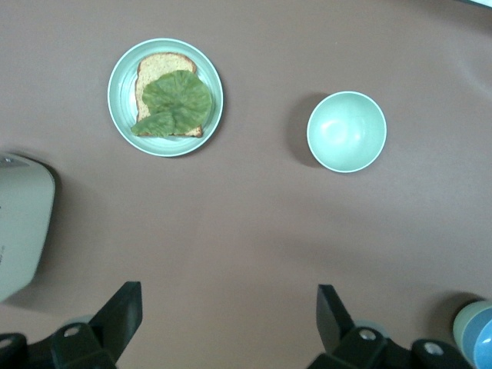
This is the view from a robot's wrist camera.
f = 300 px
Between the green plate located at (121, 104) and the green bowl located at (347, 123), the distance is 40.6 centimetres.
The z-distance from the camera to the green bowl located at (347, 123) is 54.0 centimetres.
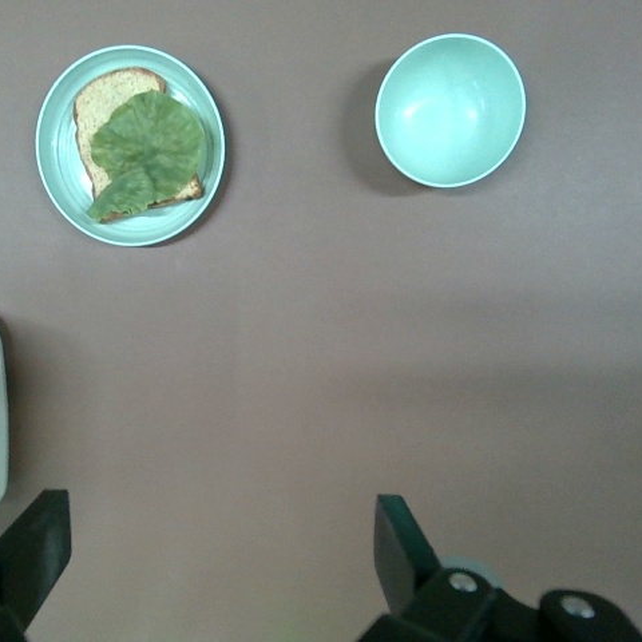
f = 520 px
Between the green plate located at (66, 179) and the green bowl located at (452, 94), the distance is 40.8 centimetres.
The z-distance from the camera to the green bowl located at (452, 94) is 51.1 centimetres.
